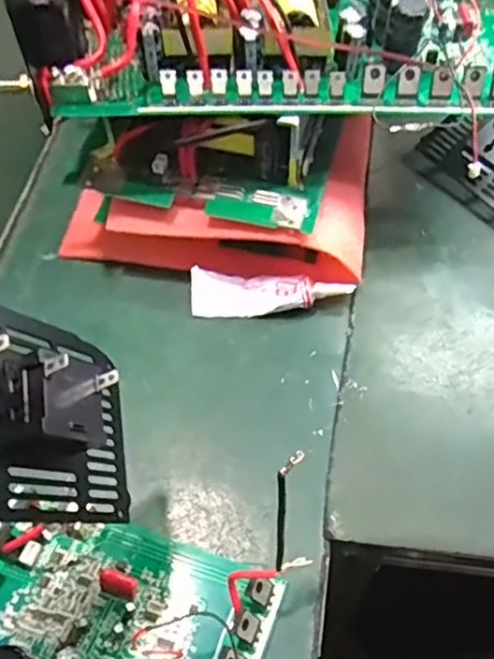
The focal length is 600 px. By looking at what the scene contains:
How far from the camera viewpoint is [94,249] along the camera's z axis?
505 millimetres

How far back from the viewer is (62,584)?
0.351 meters

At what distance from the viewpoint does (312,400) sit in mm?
429

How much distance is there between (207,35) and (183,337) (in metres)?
0.201

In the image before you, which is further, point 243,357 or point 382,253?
point 382,253

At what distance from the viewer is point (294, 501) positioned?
15.17 inches

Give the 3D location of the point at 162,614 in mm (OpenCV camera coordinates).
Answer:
(-50, 167, 339)

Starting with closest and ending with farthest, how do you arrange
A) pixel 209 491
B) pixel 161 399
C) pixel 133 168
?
pixel 209 491, pixel 161 399, pixel 133 168

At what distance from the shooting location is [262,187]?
46.7 centimetres

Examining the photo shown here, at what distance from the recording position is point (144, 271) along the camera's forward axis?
0.500m

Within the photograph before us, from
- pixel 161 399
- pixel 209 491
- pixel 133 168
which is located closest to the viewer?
pixel 209 491

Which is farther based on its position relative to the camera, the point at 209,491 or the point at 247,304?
the point at 247,304

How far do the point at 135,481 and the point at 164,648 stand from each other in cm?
10.8

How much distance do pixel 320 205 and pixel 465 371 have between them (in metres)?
0.163

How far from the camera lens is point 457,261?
1.624 feet

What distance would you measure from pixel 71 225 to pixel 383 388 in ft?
0.934

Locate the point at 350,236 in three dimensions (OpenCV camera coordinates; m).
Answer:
(0.080, -0.068, 0.468)

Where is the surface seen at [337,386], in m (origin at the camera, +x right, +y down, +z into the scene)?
(0.066, 0.042, 0.435)

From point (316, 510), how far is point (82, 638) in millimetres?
158

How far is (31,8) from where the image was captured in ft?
1.311

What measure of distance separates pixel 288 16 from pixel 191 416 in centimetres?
27.1

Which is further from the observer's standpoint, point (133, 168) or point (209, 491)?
point (133, 168)

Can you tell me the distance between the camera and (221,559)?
0.362 meters
